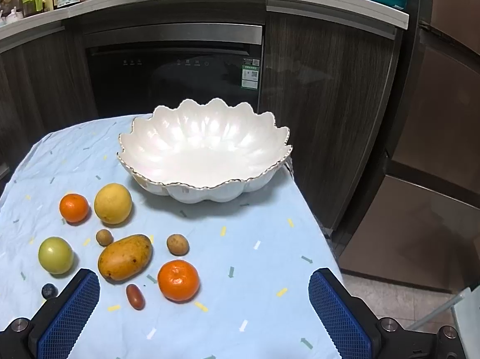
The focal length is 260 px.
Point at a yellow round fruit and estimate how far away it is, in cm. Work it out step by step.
Location: (113, 203)
Edges: (99, 190), (127, 217)
Span in pixels = √((127 - 99)² + (217 - 190)²) = 39 px
Real span ≈ 5.4 cm
Distance from the camera = focal length · real span / span in pixels = 260 · 5.4 / 39 = 36.0 cm
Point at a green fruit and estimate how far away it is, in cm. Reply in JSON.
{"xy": [56, 255], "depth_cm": 26.7}
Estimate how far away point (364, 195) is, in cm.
61.5
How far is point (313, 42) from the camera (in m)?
0.477
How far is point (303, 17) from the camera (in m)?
0.443
